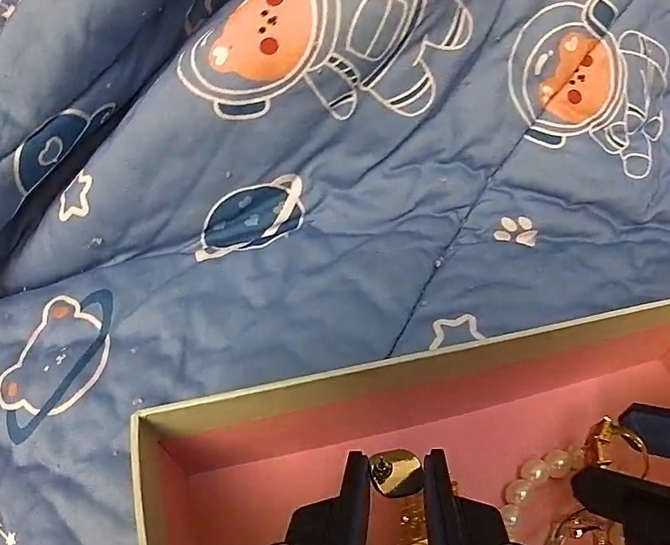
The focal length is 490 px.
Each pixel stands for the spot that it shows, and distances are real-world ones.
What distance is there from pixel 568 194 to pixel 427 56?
0.315ft

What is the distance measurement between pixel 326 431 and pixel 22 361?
0.416 feet

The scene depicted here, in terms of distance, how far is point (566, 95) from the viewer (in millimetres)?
205

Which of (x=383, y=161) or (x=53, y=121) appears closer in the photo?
(x=53, y=121)

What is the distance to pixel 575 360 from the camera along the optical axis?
14.8 cm

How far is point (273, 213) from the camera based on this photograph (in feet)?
0.70

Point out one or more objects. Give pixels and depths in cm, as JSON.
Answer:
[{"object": "box", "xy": [272, 407], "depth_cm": 12.2}, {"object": "blue quilt", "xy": [320, 202], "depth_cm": 21.9}]

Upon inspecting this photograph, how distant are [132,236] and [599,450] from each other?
0.643 feet

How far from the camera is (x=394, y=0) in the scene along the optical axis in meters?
0.17

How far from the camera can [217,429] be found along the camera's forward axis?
126 millimetres

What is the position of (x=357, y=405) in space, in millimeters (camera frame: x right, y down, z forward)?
(6, 38, 134)

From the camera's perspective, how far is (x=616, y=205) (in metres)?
0.22

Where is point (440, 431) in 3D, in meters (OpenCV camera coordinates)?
(0.035, 0.054, 0.155)

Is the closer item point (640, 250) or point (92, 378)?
point (92, 378)

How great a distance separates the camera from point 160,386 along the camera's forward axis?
163 mm

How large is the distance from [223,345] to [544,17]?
197mm

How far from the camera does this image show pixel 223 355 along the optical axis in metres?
0.17
